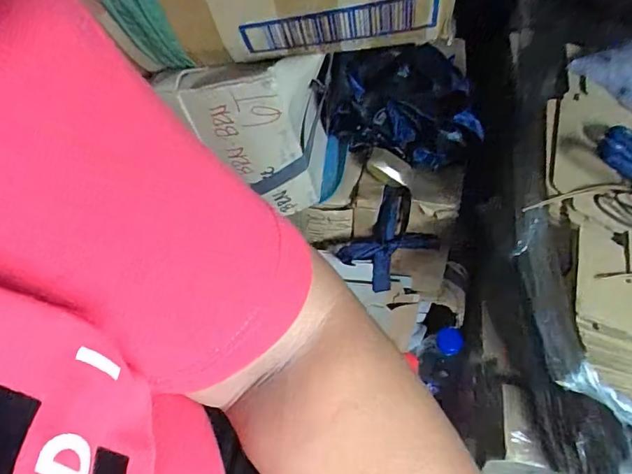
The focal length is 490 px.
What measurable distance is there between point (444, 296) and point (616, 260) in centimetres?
26.2

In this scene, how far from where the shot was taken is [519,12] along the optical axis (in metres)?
0.684

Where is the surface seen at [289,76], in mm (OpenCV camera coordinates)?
(-22, -131, 398)

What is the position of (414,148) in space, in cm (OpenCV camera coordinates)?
(10.8, -9.6, 53.2)

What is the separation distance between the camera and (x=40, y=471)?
110mm

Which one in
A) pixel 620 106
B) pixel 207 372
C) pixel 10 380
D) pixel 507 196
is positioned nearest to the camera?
pixel 10 380

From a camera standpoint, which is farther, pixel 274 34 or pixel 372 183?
pixel 372 183

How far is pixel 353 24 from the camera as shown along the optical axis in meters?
0.398

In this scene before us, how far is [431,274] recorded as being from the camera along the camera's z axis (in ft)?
1.951

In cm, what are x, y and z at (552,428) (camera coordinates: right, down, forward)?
(25.6, 20.7, 52.7)

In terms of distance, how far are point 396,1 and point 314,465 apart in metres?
0.336

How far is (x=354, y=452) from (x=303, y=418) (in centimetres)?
2.5

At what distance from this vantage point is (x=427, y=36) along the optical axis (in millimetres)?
421

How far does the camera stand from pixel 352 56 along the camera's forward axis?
49.2 centimetres

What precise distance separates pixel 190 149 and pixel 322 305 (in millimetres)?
84

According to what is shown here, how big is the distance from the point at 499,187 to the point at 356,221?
0.527 feet

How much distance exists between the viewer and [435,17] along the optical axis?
0.400 m

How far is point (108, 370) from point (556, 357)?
332mm

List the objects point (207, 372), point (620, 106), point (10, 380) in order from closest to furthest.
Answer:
point (10, 380)
point (207, 372)
point (620, 106)

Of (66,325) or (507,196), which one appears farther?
(507,196)

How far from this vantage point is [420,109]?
0.491 meters

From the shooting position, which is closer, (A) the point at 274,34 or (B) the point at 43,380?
(B) the point at 43,380

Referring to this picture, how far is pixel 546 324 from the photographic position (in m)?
0.370
